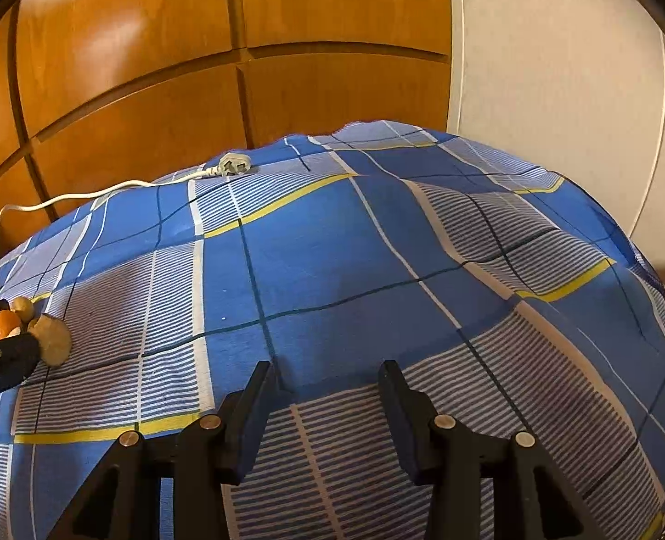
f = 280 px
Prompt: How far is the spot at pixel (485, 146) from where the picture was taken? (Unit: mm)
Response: 369 millimetres

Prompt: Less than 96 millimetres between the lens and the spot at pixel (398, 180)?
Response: No

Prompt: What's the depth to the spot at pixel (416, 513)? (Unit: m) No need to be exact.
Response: 0.07 metres

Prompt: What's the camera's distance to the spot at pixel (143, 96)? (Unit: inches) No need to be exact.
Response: 11 inches

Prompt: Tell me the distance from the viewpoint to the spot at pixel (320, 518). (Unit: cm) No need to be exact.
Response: 7 centimetres

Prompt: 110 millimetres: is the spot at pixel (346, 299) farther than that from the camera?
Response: Yes

